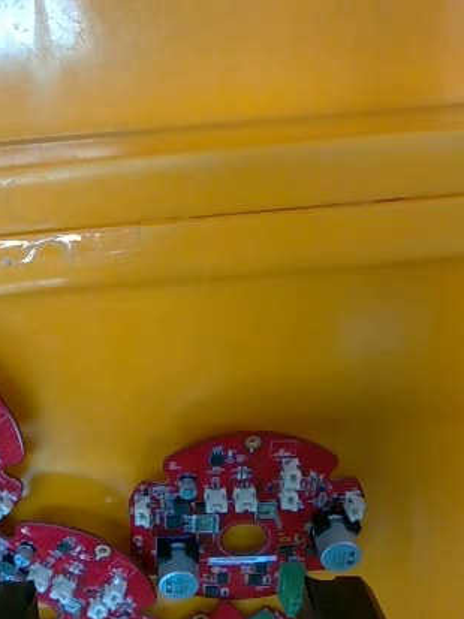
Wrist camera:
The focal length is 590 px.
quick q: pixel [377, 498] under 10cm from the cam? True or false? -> False
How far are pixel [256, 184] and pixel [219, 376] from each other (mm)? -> 100
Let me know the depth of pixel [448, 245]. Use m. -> 0.152
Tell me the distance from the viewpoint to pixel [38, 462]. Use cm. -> 22.6
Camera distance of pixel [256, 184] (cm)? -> 14.1
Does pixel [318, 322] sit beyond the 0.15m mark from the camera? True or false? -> True
